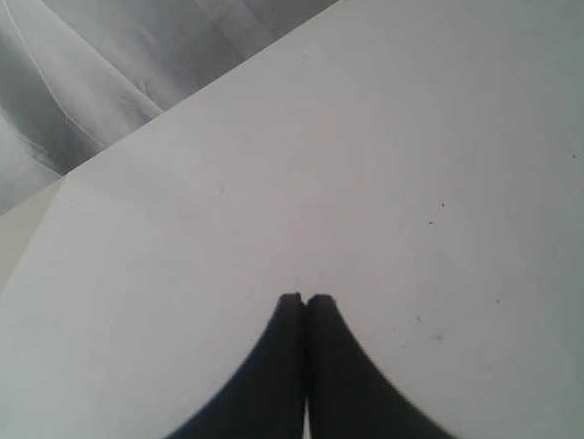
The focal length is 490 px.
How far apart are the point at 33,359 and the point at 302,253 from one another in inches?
12.62

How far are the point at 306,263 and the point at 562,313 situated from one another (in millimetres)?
173

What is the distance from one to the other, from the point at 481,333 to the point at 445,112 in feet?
0.637

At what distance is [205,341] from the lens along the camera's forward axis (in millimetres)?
372

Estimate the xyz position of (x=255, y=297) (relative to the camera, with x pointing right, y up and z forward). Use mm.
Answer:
(-28, -58, 370)

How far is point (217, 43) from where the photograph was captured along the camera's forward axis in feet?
2.523

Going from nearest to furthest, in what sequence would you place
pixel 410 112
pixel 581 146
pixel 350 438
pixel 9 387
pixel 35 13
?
pixel 350 438, pixel 581 146, pixel 410 112, pixel 9 387, pixel 35 13

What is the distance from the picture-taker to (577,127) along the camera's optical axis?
29.8cm

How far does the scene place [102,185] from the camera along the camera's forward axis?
73.0cm

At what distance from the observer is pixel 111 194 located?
0.685 meters

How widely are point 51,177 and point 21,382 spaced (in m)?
0.524

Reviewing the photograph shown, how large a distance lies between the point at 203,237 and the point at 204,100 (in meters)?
0.328

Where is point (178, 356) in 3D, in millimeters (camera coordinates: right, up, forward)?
(-86, -103, 379)

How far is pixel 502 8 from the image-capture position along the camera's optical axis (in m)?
0.430

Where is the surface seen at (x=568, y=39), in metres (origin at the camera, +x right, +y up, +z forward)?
(0.202, 0.132, 0.355)

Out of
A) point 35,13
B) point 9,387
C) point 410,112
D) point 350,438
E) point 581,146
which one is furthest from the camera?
point 35,13

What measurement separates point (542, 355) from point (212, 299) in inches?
9.81

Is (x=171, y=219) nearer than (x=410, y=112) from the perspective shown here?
No

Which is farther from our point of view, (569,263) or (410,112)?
(410,112)

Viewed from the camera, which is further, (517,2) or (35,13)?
(35,13)

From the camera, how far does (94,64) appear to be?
76.3 centimetres

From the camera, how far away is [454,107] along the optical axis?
37.8 centimetres

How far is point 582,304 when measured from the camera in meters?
0.230
